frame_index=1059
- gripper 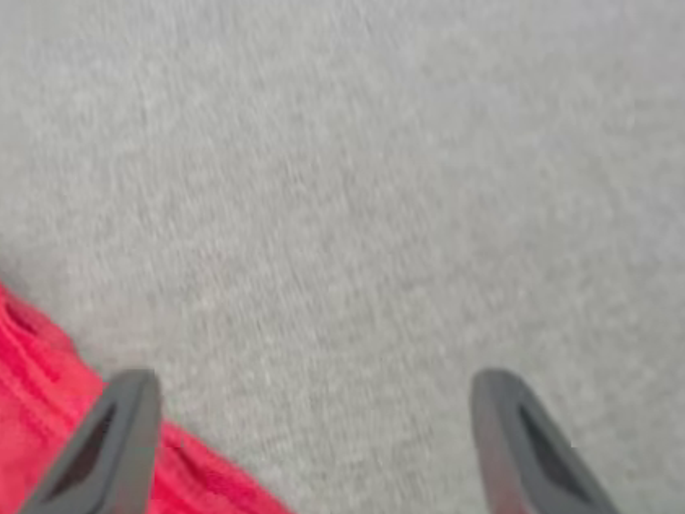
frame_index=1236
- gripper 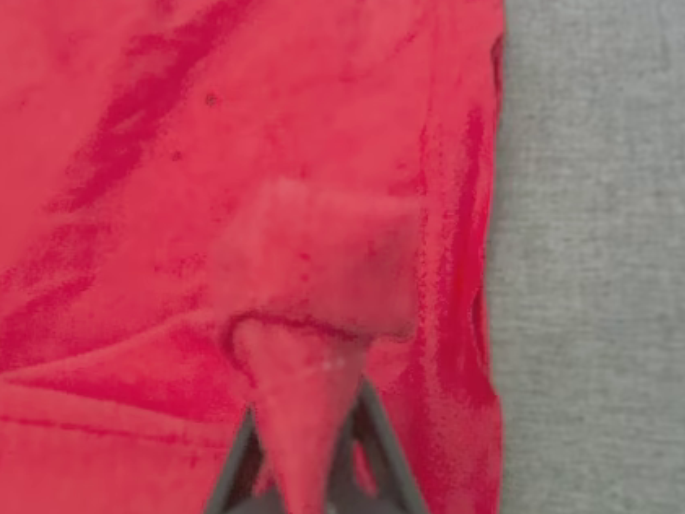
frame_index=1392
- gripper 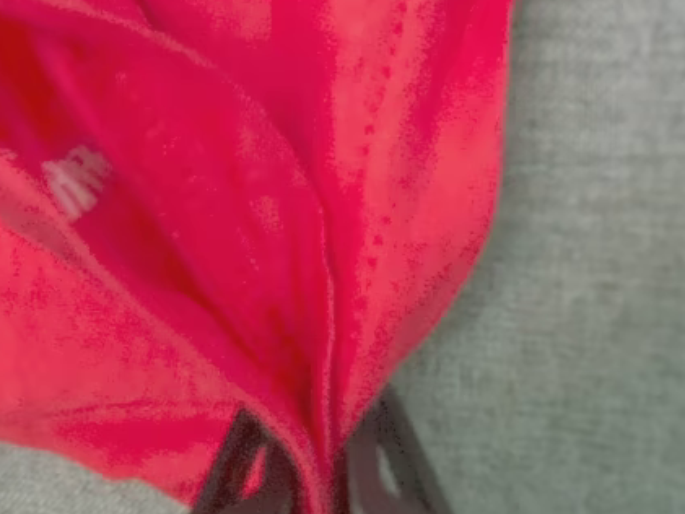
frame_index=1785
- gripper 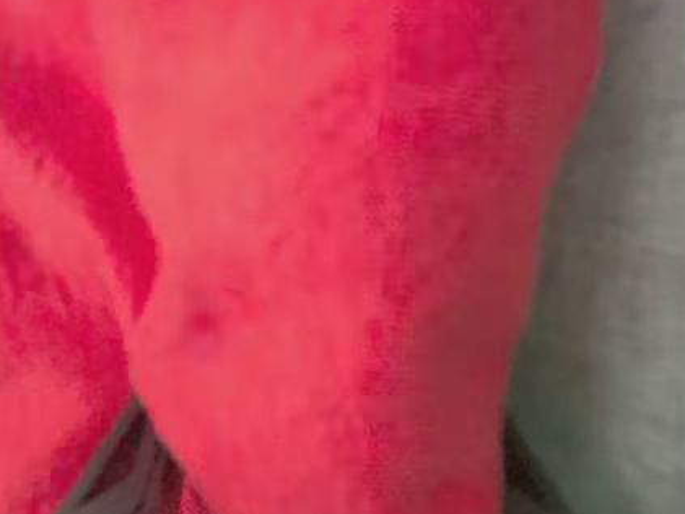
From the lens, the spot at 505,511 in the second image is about 14.5 centimetres away.
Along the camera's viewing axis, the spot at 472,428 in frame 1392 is 12.0 centimetres out.
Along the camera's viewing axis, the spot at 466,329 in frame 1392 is 11.9 centimetres out.
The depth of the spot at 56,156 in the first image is 27.0 centimetres.
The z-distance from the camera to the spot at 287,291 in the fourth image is 7.9 centimetres.
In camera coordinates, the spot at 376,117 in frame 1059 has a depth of 24.4 centimetres.
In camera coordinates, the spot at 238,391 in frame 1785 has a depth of 8.2 centimetres.
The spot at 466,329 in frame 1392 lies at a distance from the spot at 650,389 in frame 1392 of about 2.7 centimetres.
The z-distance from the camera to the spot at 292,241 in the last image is 7.9 centimetres.
